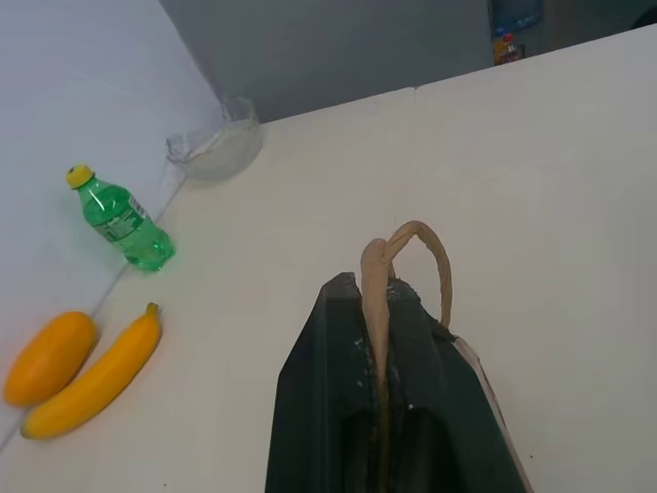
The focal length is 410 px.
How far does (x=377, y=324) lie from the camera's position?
0.07 metres

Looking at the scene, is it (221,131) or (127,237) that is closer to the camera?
(127,237)

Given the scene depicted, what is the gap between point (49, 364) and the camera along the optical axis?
43.9cm

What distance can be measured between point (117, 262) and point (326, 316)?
1.944 feet

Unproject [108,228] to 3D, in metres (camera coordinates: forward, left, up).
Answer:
(0.491, 0.268, 0.025)

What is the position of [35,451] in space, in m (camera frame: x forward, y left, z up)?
(0.415, 0.303, -0.210)

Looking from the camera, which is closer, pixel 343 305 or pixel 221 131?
pixel 343 305

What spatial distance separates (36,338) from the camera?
454 millimetres

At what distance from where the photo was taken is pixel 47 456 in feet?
1.32

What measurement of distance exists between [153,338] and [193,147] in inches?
15.08

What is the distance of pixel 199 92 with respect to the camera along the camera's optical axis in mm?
757

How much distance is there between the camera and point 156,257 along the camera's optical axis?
0.55 meters

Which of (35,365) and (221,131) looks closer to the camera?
(35,365)

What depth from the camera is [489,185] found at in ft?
1.34

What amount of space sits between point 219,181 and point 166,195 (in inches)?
3.74

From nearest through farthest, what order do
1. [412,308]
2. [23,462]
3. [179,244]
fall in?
[412,308] < [23,462] < [179,244]

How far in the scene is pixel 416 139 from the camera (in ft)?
1.70

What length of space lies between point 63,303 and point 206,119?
0.42m

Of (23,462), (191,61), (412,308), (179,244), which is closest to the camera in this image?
(412,308)

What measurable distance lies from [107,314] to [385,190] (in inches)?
15.39

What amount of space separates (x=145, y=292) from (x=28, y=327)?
5.14 inches

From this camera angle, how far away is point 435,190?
43.6 centimetres

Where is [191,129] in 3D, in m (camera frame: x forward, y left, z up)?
(0.730, 0.247, 0.215)
